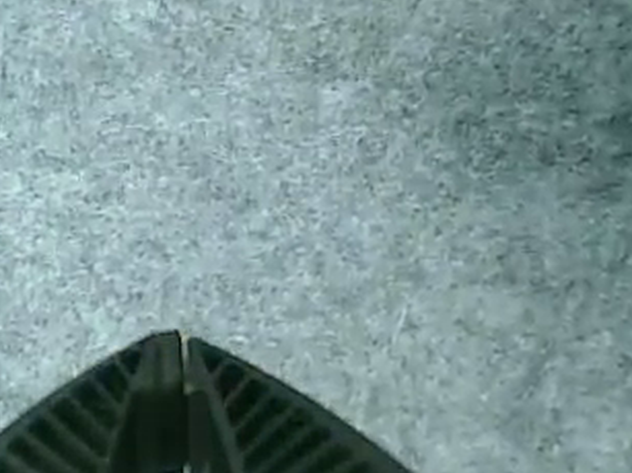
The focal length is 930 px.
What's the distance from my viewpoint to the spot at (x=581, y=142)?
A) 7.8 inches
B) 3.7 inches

A) 7.8 inches

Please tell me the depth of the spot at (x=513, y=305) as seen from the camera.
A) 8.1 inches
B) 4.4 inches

A) 8.1 inches

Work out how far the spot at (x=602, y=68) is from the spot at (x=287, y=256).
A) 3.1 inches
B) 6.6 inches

A) 3.1 inches

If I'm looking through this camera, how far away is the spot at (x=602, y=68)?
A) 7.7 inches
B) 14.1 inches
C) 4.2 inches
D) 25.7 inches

A) 7.7 inches

